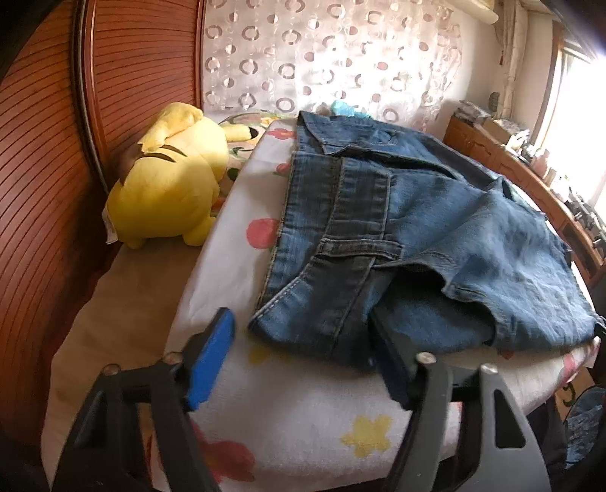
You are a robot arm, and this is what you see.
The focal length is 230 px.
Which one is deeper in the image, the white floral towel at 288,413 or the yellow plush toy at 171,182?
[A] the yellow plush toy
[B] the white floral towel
[A]
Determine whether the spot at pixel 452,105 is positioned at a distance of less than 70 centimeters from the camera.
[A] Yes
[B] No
[B]
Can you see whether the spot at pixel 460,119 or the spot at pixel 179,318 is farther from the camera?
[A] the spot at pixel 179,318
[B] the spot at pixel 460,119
[B]
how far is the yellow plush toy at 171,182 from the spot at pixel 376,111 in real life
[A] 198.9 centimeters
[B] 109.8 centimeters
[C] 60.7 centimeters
[A]
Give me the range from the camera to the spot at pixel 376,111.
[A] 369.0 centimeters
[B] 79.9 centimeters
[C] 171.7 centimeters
[C]
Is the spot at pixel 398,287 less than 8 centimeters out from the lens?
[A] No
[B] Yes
[A]
